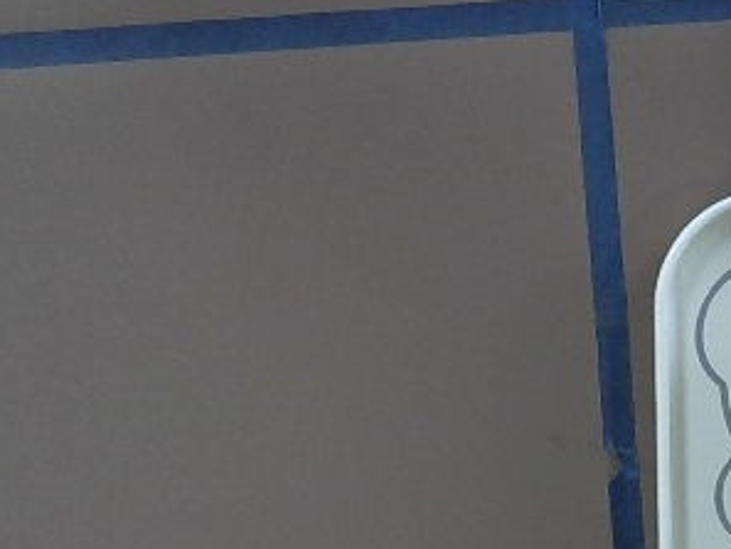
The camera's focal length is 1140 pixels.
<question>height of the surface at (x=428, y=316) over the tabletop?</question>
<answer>It's 0.0 cm up.</answer>
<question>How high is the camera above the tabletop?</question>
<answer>The camera is at 34.7 cm.</answer>
